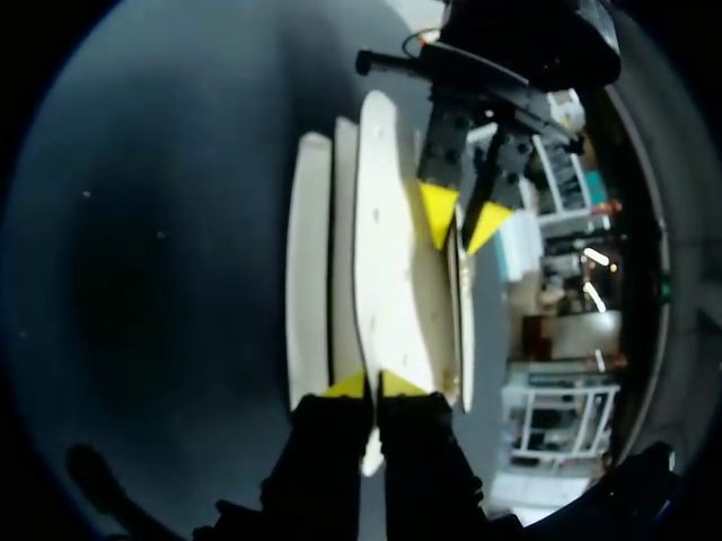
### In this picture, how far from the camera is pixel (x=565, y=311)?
around 275.8 cm

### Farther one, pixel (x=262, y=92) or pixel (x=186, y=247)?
pixel (x=262, y=92)

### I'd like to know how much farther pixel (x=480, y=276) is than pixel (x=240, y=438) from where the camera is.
around 26.8 cm

